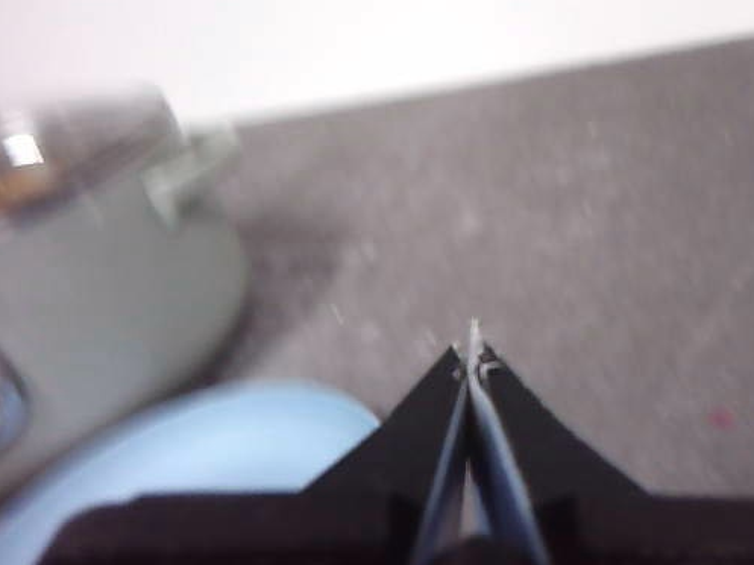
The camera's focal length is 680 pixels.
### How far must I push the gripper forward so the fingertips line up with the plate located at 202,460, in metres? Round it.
0.15 metres

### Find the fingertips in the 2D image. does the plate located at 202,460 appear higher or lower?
lower

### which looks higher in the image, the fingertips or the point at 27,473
the fingertips

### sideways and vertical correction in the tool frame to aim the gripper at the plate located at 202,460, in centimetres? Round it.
13 centimetres left and 15 centimetres down

